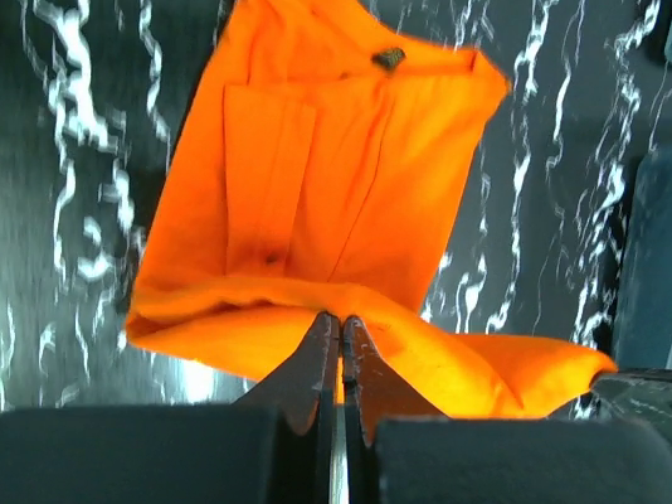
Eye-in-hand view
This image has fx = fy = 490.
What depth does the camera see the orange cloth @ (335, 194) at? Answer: approximately 32.5 centimetres
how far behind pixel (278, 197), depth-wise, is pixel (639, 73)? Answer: approximately 13.4 centimetres
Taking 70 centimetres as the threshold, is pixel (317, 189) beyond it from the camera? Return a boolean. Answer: false
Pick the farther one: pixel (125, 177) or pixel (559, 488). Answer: pixel (125, 177)
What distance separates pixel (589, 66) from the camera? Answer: approximately 40.8 centimetres
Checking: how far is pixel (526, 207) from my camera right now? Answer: approximately 41.3 centimetres
